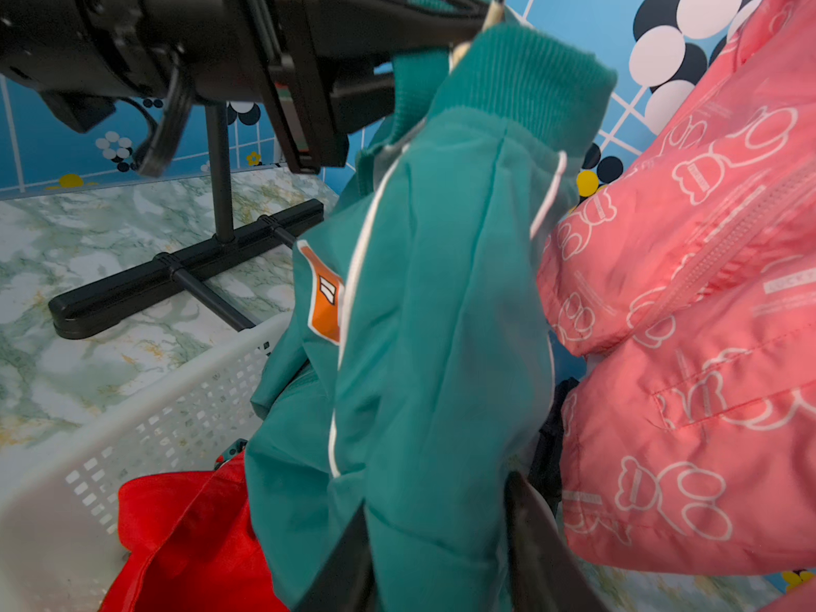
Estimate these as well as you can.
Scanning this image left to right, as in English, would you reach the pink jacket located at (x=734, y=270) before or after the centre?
after
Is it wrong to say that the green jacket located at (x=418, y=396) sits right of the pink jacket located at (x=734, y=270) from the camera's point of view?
yes
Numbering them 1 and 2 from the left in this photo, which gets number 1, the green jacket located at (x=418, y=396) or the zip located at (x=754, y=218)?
the green jacket
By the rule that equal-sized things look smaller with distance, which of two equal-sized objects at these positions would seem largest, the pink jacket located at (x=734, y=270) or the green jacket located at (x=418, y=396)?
the green jacket
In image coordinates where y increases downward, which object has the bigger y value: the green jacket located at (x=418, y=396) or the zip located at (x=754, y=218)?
the green jacket
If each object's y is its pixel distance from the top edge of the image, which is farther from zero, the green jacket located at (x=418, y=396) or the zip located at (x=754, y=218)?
the green jacket
